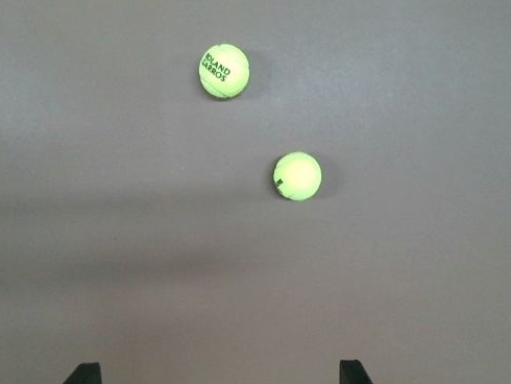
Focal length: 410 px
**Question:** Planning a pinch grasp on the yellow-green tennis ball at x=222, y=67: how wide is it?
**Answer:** 65 mm.

